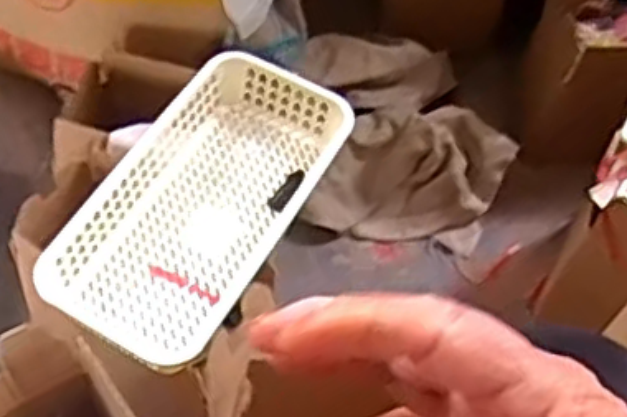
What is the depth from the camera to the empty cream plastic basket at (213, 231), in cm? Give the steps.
Opposite edges: (282, 68), (98, 336)
Real span parallel to the image plane: about 24.8 cm
Span in the image = sqrt((282 - 98)^2 + (336 - 68)^2) = 325 px
Focal length: about 950 px
Distance = focal length * real span / span in the image = 950 * 24.8 / 325 = 72.5 cm
